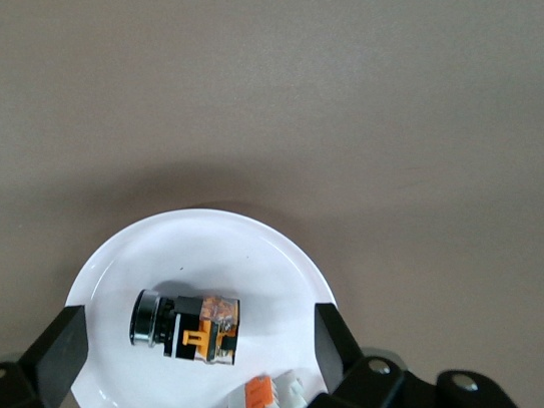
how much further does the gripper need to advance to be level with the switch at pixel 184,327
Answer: 6.6 centimeters or so.
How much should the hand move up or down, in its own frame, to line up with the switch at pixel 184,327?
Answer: The up/down offset of the switch at pixel 184,327 from the tool axis, in the end effector's frame, is 4.3 centimeters down.
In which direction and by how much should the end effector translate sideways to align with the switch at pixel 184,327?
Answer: Roughly 1.3 centimeters to the left for the switch at pixel 184,327.
